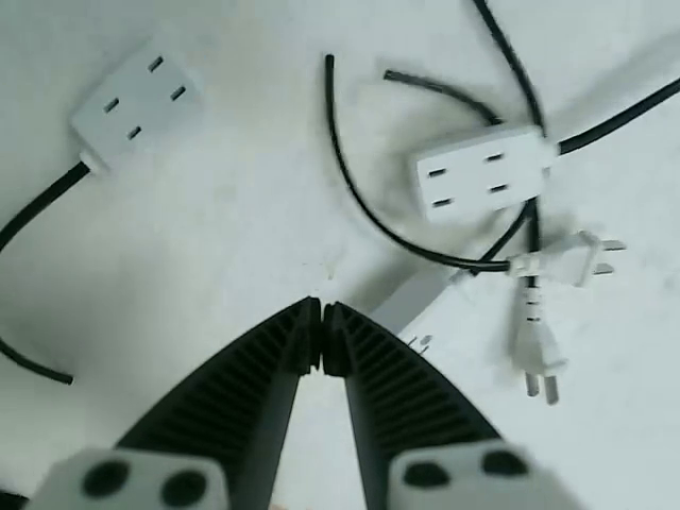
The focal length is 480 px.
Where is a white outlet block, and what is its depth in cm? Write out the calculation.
Location: (485, 174)
Edges: (416, 190), (557, 150)
Size in the image = √((557 − 416)² + (190 − 150)²) = 147 px
True size ≈ 5.7 cm
Depth = focal length × true size ÷ size in the image = 480 × 5.7 ÷ 147 = 18.6 cm
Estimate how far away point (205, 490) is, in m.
0.069
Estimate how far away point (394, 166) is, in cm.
20.2
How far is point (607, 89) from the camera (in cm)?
19.7
